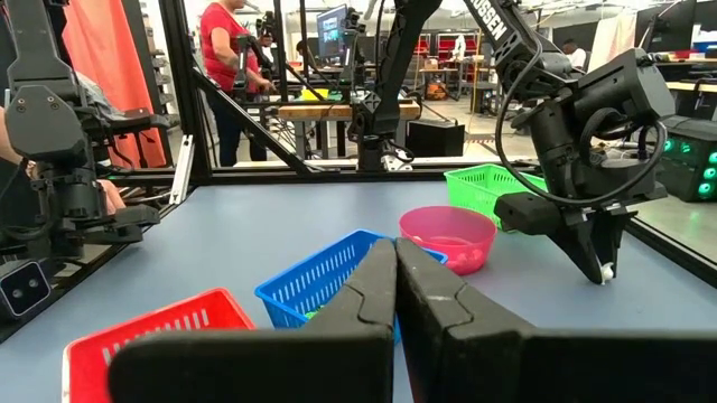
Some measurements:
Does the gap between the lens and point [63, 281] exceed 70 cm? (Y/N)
N

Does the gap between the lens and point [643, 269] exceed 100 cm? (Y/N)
N

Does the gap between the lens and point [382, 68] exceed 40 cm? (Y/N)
Y

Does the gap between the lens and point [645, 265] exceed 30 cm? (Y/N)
Y

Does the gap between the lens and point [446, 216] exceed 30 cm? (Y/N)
Y

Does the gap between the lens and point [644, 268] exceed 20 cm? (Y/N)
Y

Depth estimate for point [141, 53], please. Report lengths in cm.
approximately 315.6 cm

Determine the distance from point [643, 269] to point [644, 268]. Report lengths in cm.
approximately 0.2 cm

